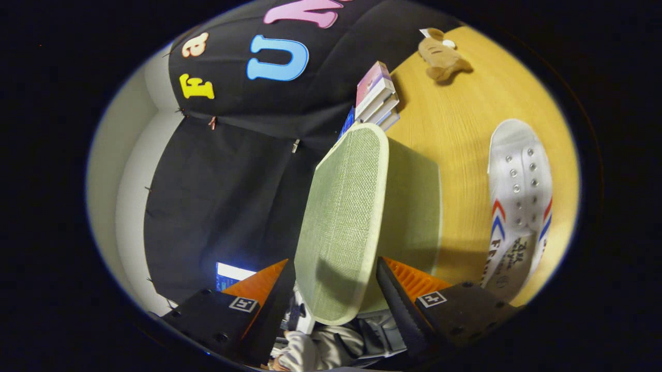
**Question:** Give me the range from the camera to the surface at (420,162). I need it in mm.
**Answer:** Around 235 mm.

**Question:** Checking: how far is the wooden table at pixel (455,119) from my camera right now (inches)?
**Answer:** Around 9.2 in.

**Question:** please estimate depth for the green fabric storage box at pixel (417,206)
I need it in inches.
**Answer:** Around 8.3 in.

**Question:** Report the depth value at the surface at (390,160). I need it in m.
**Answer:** Around 0.206 m.

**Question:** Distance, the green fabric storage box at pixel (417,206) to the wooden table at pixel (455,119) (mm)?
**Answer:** Around 219 mm.

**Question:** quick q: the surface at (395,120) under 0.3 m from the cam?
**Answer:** No.

